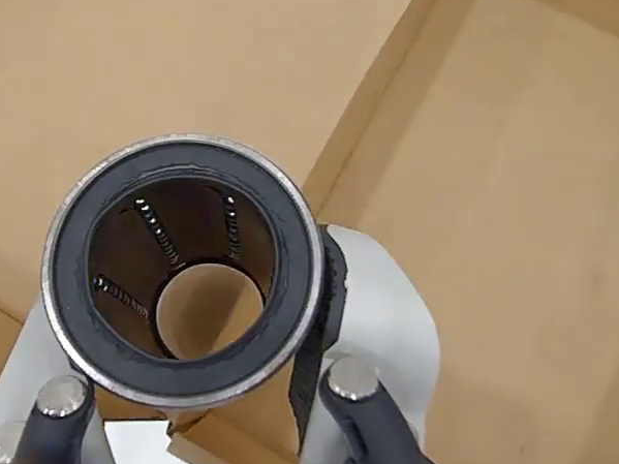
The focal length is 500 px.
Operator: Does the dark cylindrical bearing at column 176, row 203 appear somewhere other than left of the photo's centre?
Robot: no
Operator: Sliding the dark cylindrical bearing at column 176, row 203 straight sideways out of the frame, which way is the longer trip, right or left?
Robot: right
